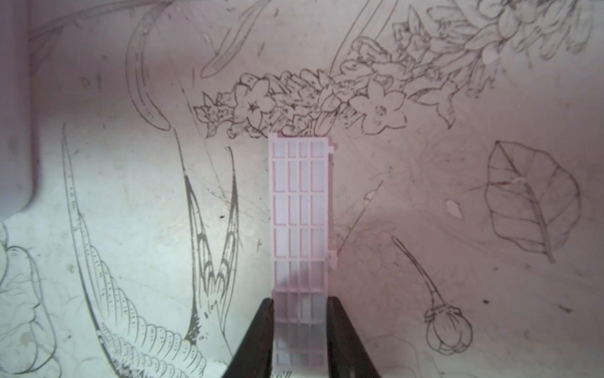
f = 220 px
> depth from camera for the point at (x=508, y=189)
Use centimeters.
The point at (x=508, y=189) sits about 8.8cm away.
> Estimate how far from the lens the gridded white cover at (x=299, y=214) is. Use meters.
0.093m from the camera.
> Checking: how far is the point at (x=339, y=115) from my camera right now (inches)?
Somewhere near 3.5in.
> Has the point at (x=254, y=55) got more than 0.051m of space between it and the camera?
yes
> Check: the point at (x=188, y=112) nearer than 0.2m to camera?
yes
